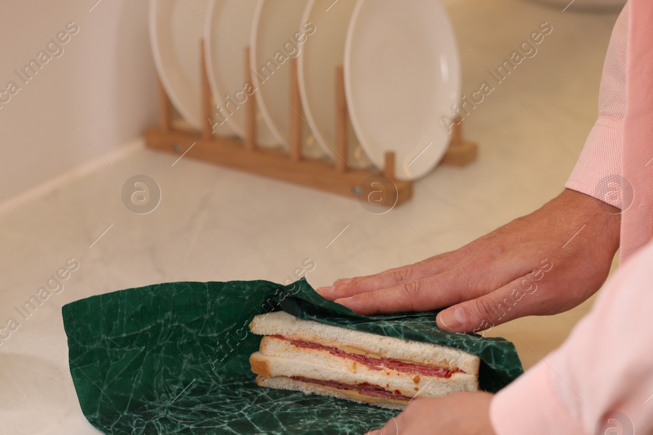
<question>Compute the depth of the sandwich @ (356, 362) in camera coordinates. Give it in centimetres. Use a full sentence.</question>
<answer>The camera is separated from the sandwich @ (356, 362) by 68.9 cm.</answer>
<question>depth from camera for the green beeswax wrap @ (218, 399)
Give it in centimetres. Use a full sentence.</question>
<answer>The green beeswax wrap @ (218, 399) has a depth from the camera of 70.5 cm.</answer>
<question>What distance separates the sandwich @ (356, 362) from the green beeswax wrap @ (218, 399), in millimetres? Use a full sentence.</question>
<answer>The vector from the sandwich @ (356, 362) to the green beeswax wrap @ (218, 399) has a length of 85 mm.</answer>
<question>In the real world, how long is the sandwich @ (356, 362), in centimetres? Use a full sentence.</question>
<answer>Based on the photo, the length of the sandwich @ (356, 362) is estimated at 13.0 cm.</answer>
